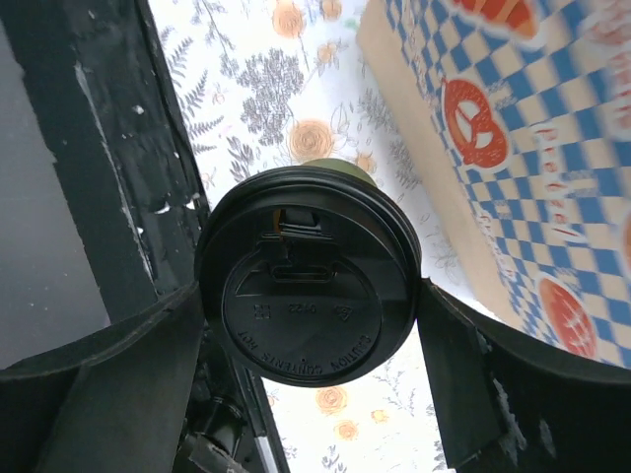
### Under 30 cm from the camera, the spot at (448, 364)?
yes

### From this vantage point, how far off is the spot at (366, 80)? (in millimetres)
Around 349 mm.

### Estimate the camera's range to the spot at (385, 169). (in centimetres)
Depth: 36.3 cm.

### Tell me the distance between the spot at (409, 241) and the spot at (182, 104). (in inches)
Best guess: 11.5 in.

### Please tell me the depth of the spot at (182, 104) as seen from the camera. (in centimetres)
I'd say 35.2 cm.

